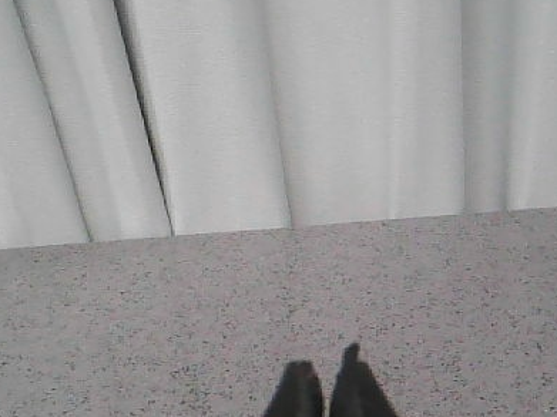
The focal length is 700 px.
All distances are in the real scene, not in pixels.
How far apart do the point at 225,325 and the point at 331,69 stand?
228 mm

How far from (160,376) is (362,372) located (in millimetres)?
378

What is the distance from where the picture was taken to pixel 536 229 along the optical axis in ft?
1.923

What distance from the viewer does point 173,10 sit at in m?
0.527

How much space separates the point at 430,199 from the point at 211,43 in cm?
23.1

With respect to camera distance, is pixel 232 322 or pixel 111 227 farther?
pixel 111 227

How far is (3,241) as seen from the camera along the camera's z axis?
2.048ft

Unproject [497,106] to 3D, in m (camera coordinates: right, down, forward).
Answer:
(0.187, -0.088, 0.589)

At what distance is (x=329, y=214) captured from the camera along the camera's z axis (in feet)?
2.102

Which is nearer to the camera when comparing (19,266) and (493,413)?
(493,413)

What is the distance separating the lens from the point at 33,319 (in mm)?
531

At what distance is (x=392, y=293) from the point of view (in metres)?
0.523

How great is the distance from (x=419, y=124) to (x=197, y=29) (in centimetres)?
19.2

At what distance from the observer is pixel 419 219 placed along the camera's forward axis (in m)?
0.616

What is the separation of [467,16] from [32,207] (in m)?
0.391

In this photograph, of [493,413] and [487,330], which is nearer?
[493,413]

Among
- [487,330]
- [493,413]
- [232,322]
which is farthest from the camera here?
[232,322]

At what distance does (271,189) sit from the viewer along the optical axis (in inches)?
23.94

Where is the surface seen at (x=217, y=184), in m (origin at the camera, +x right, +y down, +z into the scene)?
(-0.052, -0.021, 0.600)

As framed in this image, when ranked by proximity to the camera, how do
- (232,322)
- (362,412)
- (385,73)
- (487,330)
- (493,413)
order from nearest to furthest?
(362,412)
(493,413)
(487,330)
(232,322)
(385,73)

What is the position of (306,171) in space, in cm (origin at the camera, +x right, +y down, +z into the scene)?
(2.6, -3.3, 62.8)

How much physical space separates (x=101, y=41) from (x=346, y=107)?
0.200 m

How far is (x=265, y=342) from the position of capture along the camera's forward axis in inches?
19.12
